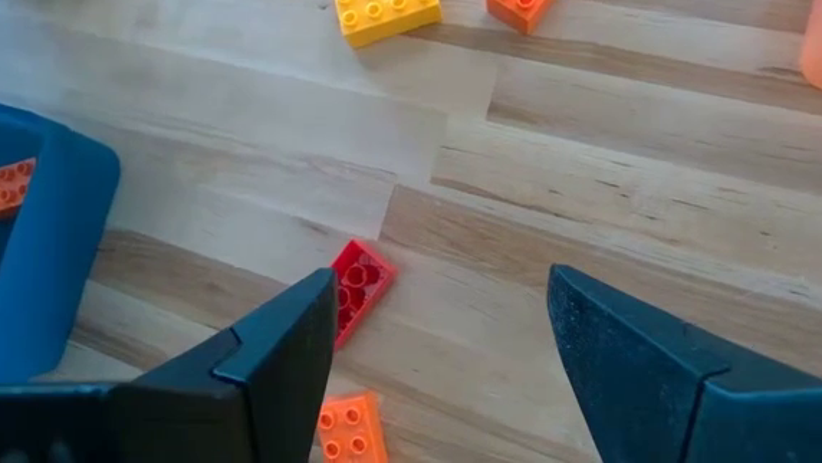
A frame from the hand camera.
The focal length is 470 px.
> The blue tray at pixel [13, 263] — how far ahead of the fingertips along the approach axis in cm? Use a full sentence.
In the pointing direction, the distance still to close between the jaws and the blue tray at pixel [13, 263] is 15.0 cm.
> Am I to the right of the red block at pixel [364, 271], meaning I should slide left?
yes
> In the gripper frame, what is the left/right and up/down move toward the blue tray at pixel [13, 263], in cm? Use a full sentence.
It's 24.6 cm to the left and 7.4 cm down in the gripper's frame.
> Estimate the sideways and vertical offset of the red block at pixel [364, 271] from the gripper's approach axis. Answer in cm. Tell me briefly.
Shift 3.5 cm to the left and 7.7 cm down.
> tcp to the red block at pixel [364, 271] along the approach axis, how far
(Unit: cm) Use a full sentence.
For the fingertips to be even with the red block at pixel [364, 271], the arm must advance 14.9 cm.
